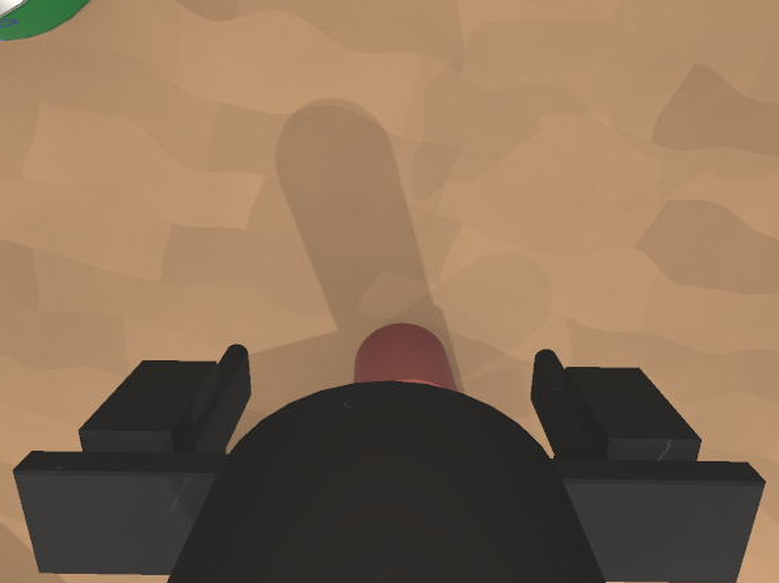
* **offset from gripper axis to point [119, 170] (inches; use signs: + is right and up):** -3.6, 1.6
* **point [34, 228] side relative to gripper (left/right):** left
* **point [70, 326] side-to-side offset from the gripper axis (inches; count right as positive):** -4.6
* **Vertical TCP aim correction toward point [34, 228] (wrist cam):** up
